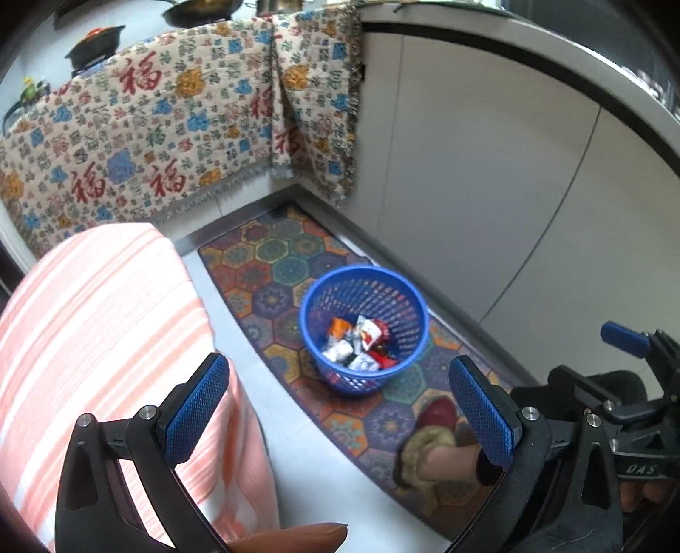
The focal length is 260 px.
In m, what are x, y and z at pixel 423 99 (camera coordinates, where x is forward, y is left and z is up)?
(0.444, -0.184, 0.389)

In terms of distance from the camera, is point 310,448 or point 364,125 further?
point 364,125

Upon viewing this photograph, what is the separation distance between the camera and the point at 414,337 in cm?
53.6

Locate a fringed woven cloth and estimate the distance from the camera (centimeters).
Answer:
(169, 127), 54.6 centimeters

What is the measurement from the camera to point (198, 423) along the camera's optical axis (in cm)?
7.5

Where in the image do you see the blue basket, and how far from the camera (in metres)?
(365, 327), 0.643 metres

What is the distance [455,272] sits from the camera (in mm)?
644

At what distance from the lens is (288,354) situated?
703 millimetres

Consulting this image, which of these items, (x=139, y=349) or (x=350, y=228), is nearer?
(x=139, y=349)

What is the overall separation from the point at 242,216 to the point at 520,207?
0.969 metres

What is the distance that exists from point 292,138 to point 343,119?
252mm

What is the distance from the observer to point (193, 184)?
28.70 inches

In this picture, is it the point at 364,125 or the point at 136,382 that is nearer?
the point at 136,382

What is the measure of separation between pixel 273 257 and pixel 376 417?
642 mm

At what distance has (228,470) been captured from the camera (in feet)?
0.617

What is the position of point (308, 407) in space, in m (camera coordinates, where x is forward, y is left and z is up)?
(0.614, 0.077, -0.325)

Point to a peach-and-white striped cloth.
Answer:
[106, 323]

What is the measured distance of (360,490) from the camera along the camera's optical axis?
0.482 metres

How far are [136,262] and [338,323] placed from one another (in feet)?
1.618

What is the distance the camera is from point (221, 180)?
80.1cm
